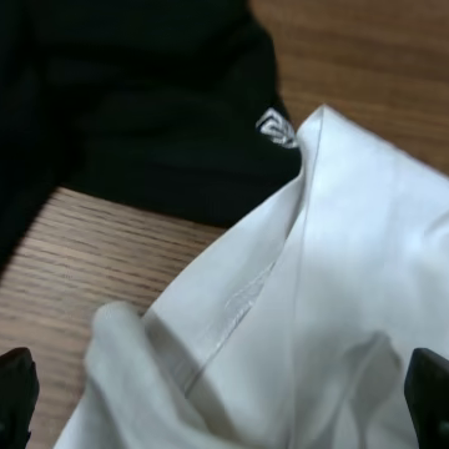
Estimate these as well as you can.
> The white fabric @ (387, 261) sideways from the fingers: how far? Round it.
right by 5 centimeters
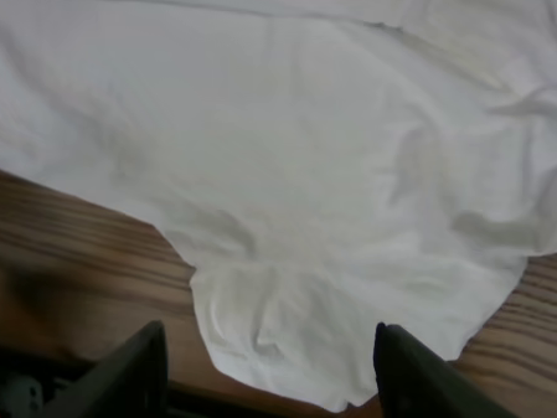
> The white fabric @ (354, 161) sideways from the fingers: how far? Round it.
right by 5 centimeters
